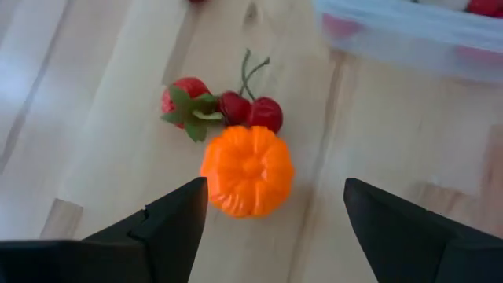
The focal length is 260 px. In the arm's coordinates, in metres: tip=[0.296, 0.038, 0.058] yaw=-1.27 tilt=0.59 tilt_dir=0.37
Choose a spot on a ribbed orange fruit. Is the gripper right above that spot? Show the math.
Ribbed orange fruit: at (247, 172)
Going straight down, the gripper lands at: (275, 191)
Offset right in the picture ≈ -0.014 m
Offset up in the picture ≈ 0.010 m
Picture right, in the arm's axes = (cos(yaw), sin(yaw)) = (cos(-1.27), sin(-1.27)) = (0.296, -0.955)
Picture up, in the arm's axes = (-sin(yaw), cos(yaw)) = (0.955, 0.296)
Move = offset right × picture right + offset up × picture up = -0.014 × (0.296, -0.955) + 0.010 × (0.955, 0.296) = (0.005, 0.016) m
Goal = tip + move = (0.296, 0.038) + (0.005, 0.016) = (0.301, 0.054) m
Distance to move = √(0.005² + 0.016²) = 0.017 m
Lined up (within 0.02 m)? 0.017 < 0.02, so yes
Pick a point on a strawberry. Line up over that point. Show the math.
Strawberry: at (185, 97)
Going straight down, the gripper lands at: (275, 191)
Offset right in the picture ≈ -0.050 m
Offset up in the picture ≈ 0.052 m
Picture right, in the arm's axes = (cos(yaw), sin(yaw)) = (cos(-1.27), sin(-1.27)) = (0.296, -0.955)
Picture up, in the arm's axes = (-sin(yaw), cos(yaw)) = (0.955, 0.296)
Move = offset right × picture right + offset up × picture up = -0.050 × (0.296, -0.955) + 0.052 × (0.955, 0.296) = (0.035, 0.063) m
Goal = tip + move = (0.296, 0.038) + (0.035, 0.063) = (0.331, 0.101) m
Distance to move = √(0.035² + 0.063²) = 0.072 m
Already lined up (within 0.02 m)? 0.072 ≥ 0.02, so no
